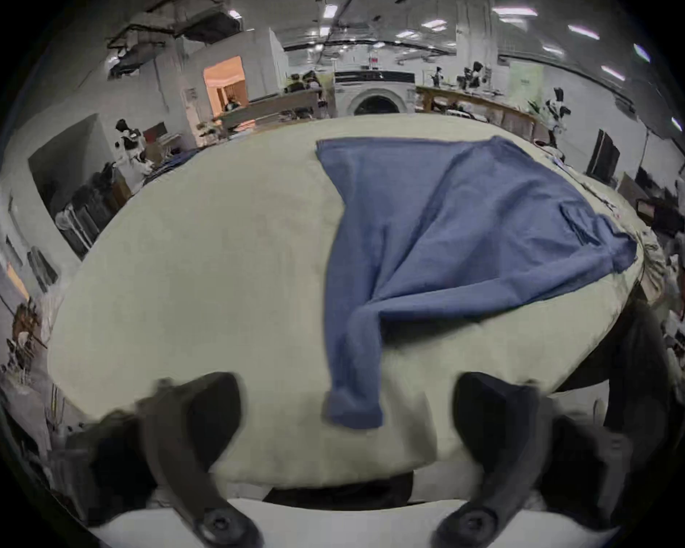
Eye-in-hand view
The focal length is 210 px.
Does the spot at (250, 296) or the spot at (461, 209) sit farther from the camera?
1: the spot at (461, 209)
2: the spot at (250, 296)
-> 1
does the camera sit more than 42 cm from the spot at (292, 98)
1: No
2: Yes
-> 2
Please tell me the depth of the spot at (204, 319) as seen from the camera.
1: 2 cm
2: 3 cm
3: 16 cm
4: 7 cm
-> 3
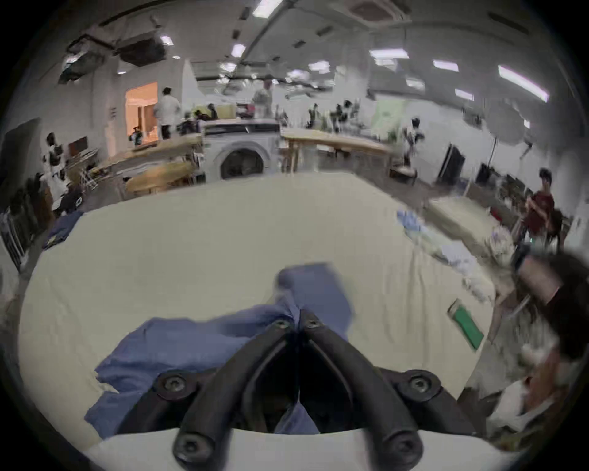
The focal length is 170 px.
Does the spot at (184, 220) or the spot at (352, 221) sit farther from the camera?
1: the spot at (352, 221)
2: the spot at (184, 220)
-> 1
does the camera sit more than 100 cm from the spot at (198, 202)
1: No
2: Yes
-> 1
Please tell me the depth of the spot at (230, 261) as seen from the camera.
1: 85 cm
2: 42 cm
3: 59 cm
-> 2
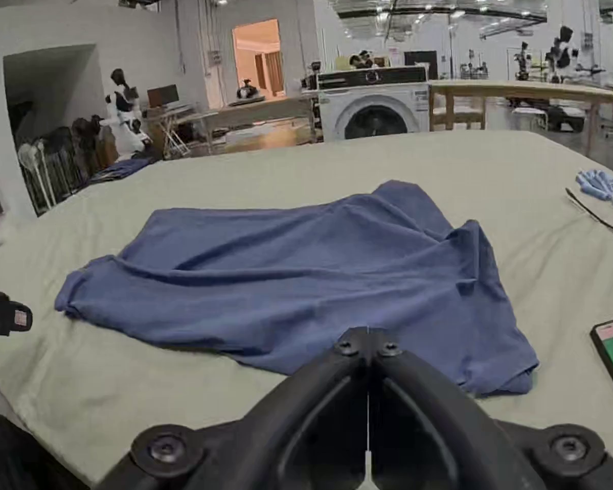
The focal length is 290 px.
Does the spot at (449, 85) or the spot at (558, 52) sit farther from the camera?
1: the spot at (558, 52)
2: the spot at (449, 85)
-> 1
does the camera sit more than 22 cm from the spot at (332, 209)
1: No
2: Yes
-> 2
Please tell me the depth of the spot at (207, 393) as seen from the camera.
1: 15 cm
2: 25 cm
-> 2
